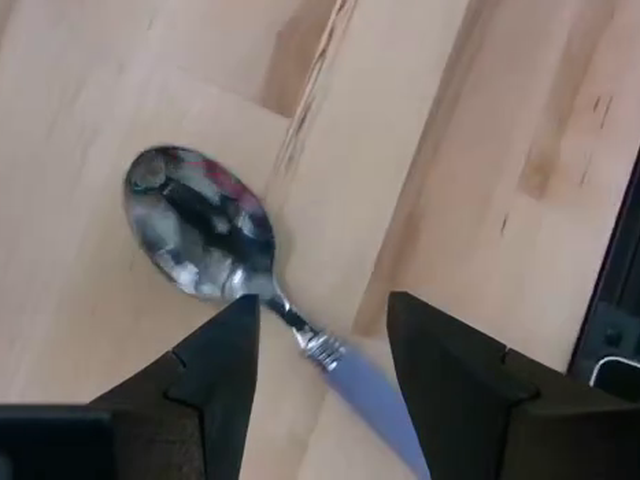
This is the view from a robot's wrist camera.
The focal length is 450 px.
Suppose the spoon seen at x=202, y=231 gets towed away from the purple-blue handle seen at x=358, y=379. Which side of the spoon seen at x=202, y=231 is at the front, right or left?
left

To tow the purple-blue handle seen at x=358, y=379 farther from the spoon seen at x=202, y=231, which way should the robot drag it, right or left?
right

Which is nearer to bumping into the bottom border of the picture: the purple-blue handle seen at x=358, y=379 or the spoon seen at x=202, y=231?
the purple-blue handle

